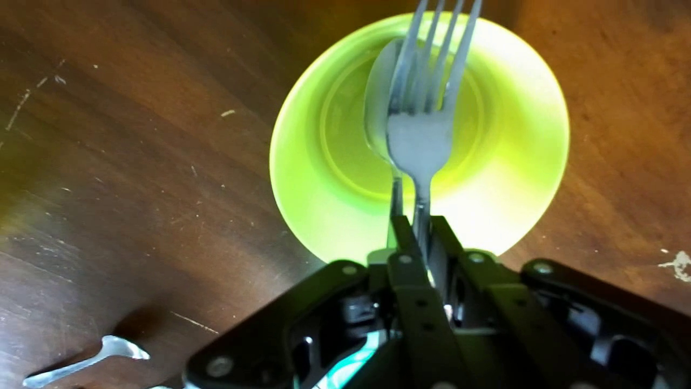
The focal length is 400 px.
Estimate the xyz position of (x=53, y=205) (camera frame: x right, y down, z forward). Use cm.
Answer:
(-16.5, 0.5, 22.3)

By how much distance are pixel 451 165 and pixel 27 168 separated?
22.4cm

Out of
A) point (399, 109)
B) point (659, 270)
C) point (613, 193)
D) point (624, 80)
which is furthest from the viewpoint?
point (659, 270)

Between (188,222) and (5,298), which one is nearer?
(188,222)

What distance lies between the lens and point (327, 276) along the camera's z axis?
0.12m

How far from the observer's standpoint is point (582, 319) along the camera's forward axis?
110mm

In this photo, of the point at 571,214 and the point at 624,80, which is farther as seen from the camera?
the point at 571,214

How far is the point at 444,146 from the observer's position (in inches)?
6.57

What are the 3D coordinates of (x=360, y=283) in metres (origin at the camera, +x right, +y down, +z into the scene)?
(0.004, 0.025, 0.116)

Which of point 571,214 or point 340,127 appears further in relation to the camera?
point 571,214

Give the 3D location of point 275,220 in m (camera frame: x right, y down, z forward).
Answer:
(-0.043, 0.014, 0.232)

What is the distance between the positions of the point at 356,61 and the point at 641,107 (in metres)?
0.14

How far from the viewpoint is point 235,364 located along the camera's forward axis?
8.4 cm

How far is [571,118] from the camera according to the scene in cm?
20.0

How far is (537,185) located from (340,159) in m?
0.10

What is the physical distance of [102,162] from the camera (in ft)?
0.69

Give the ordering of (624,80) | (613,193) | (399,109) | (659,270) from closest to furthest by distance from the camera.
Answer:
(399,109)
(624,80)
(613,193)
(659,270)

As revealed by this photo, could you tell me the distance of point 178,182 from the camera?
0.22 meters

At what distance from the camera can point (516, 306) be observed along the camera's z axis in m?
0.10

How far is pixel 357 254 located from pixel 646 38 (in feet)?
0.55

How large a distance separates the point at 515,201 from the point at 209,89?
0.15 meters

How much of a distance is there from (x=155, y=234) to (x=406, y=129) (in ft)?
0.54

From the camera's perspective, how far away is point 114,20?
6.73 inches
